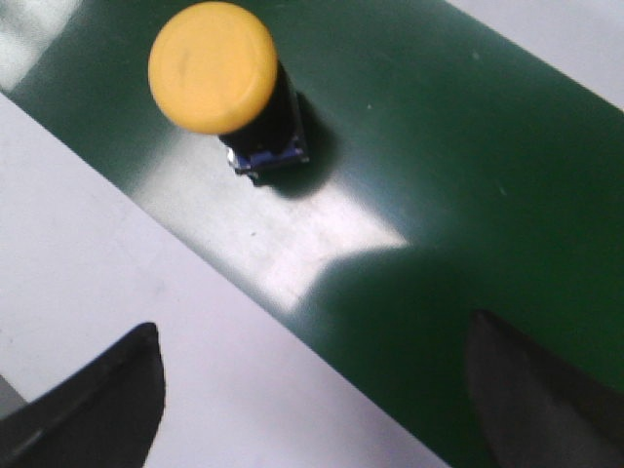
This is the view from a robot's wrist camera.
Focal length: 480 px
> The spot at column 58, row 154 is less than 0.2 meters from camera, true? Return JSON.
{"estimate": false}
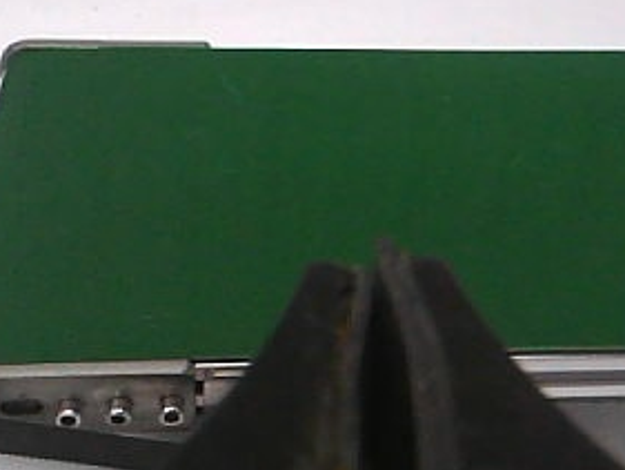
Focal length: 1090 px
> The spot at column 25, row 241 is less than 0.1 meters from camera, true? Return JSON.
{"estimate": false}
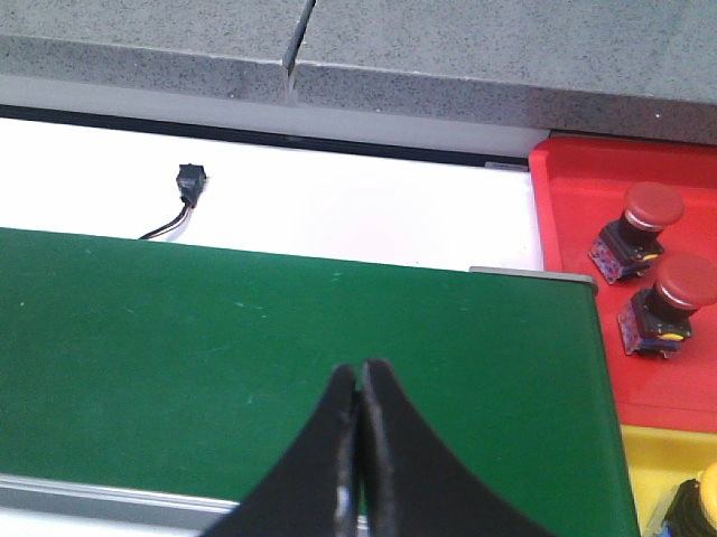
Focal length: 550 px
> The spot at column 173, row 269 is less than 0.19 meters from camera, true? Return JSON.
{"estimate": false}
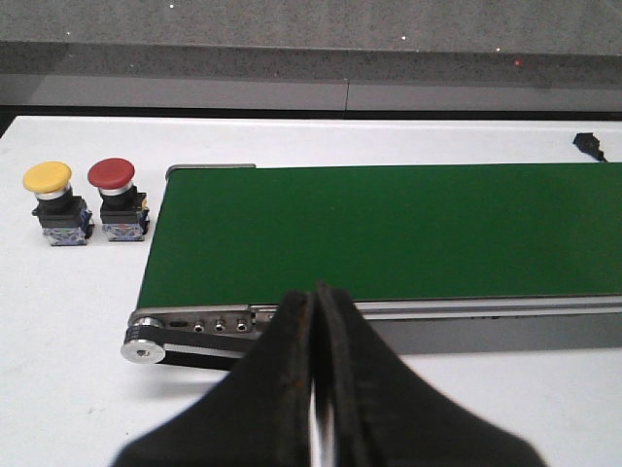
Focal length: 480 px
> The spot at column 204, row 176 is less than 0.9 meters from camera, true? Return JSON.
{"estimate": true}
